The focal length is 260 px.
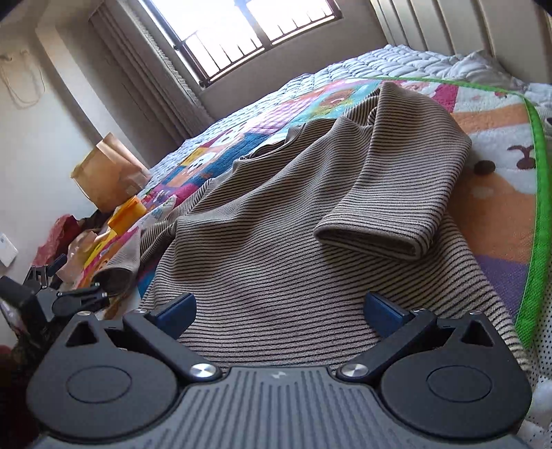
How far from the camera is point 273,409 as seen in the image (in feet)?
0.139

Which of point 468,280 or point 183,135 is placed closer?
point 468,280

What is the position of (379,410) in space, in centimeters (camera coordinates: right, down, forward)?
(2.0, 3.6, 4.0)

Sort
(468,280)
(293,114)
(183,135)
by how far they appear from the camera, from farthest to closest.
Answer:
(183,135) → (293,114) → (468,280)

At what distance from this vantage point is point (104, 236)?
70.9cm

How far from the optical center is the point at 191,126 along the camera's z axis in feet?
6.580

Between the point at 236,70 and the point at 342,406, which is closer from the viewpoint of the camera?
the point at 342,406

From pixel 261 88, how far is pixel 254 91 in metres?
0.069

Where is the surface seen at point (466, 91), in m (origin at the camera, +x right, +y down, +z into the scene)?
(0.233, -0.178, 0.220)

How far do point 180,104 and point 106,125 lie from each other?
2.155 feet

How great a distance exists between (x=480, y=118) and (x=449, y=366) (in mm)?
256

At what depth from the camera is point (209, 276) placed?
8.69 inches

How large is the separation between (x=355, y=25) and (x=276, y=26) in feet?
2.011

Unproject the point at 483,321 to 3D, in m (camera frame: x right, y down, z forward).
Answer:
(0.069, 0.029, 0.063)

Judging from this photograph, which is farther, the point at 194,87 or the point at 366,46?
the point at 194,87

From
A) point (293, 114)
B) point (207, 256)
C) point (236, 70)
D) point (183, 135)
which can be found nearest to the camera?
point (207, 256)

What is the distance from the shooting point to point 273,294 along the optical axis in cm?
17.2

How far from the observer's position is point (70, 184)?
4.068ft

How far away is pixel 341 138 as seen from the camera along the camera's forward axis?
0.242 metres

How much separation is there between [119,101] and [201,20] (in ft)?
3.239

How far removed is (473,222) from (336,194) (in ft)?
0.370

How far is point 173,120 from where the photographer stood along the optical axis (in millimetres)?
1982

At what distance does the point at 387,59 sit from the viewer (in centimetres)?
61.2
